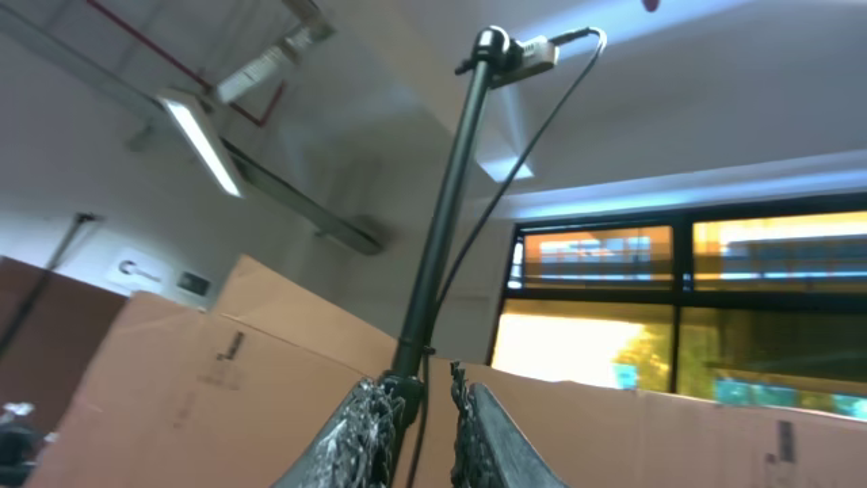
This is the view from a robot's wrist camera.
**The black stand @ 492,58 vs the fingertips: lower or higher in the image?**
In the image, the black stand @ 492,58 appears higher than the fingertips.

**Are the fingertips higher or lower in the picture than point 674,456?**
In the picture, the fingertips appear higher than point 674,456.

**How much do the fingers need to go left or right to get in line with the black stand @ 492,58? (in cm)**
Roughly 5.8 cm to the right for the black stand @ 492,58.

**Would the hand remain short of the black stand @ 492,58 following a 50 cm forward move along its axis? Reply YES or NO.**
NO.

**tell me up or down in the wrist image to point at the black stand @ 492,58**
That's a move up.

